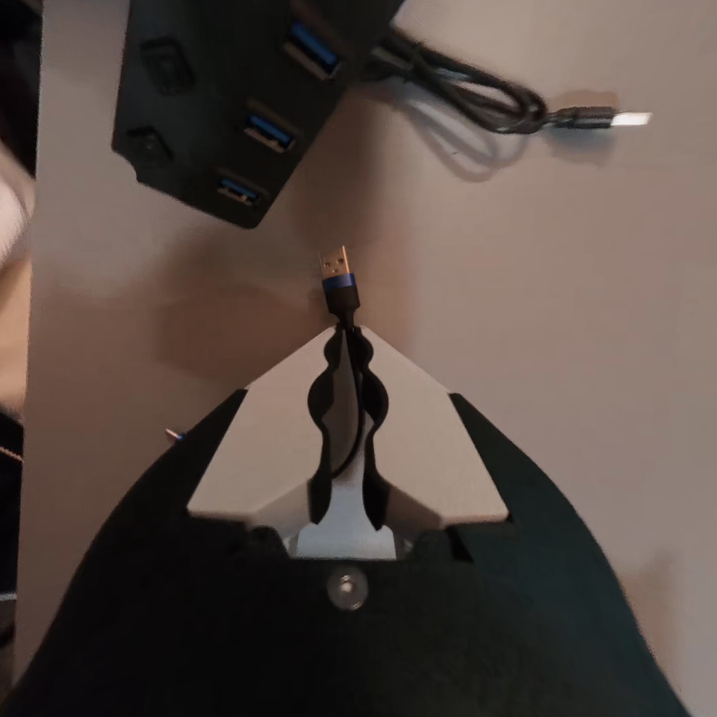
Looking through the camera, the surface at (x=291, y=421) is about 3.3 in away.
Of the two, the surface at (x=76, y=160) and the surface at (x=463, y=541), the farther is the surface at (x=76, y=160).
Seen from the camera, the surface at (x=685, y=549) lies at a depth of 7.1 in.
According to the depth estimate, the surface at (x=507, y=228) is 6.8 in from the camera.
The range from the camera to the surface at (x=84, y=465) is 6.6 in.
